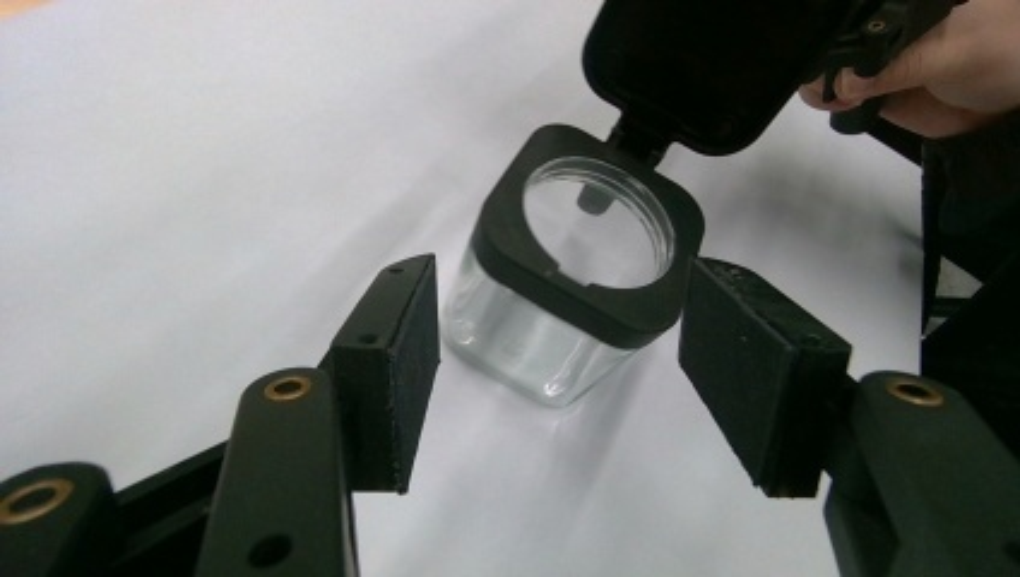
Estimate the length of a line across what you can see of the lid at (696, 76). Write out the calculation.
Real size ~ 7.4 cm
Edge pixels: (588, 76), (807, 76)
Size in the image = 807 - 588 = 219 px
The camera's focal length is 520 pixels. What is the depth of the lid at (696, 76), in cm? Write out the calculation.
Distance from the camera = focal length * real size / size in the image = 520 * 7.4 / 219 = 17.6 cm
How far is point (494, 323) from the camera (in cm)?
20.6
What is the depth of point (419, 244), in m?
0.251
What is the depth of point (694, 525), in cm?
21.8
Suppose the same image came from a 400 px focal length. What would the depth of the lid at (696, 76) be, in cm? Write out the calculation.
Distance from the camera = focal length * real size / size in the image = 400 * 7.4 / 219 = 13.5 cm
